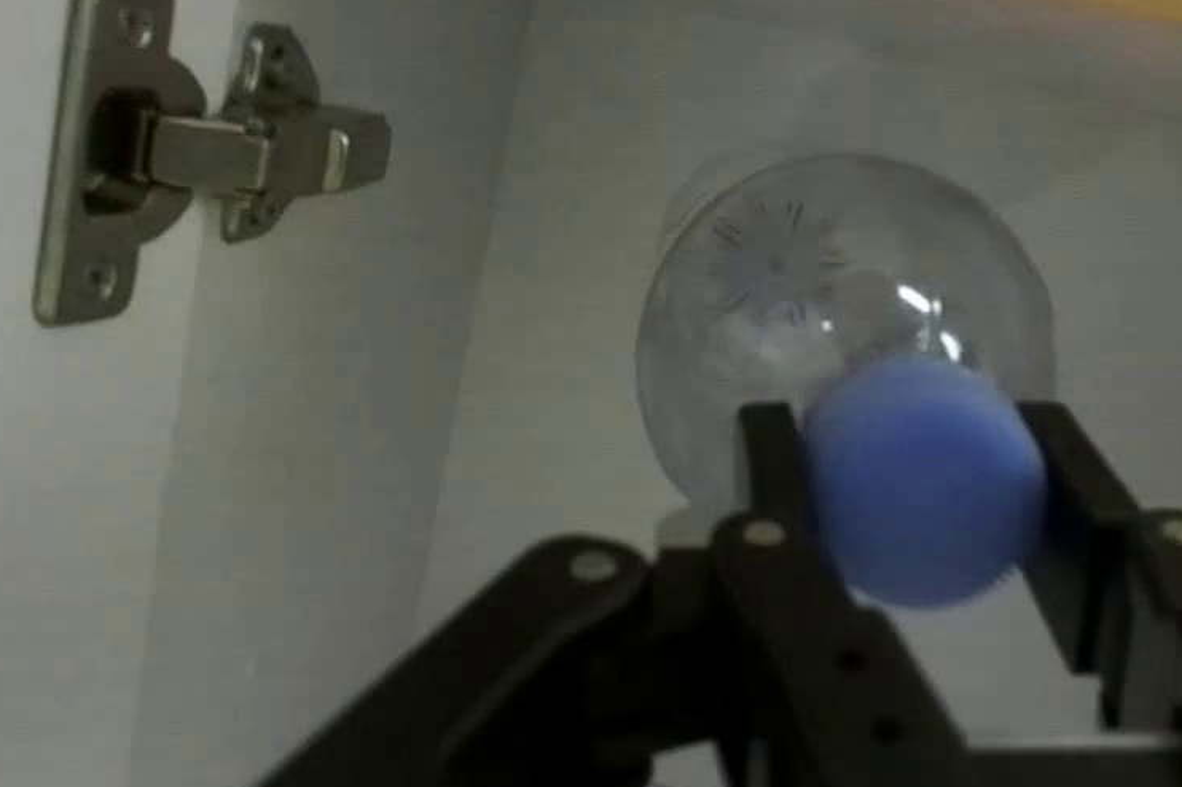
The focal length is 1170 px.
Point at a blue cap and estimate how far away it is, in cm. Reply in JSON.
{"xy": [927, 465], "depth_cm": 15.3}
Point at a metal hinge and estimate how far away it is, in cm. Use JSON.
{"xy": [284, 147], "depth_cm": 23.6}
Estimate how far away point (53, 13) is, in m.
0.188
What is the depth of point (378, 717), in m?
0.096
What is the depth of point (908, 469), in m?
0.153
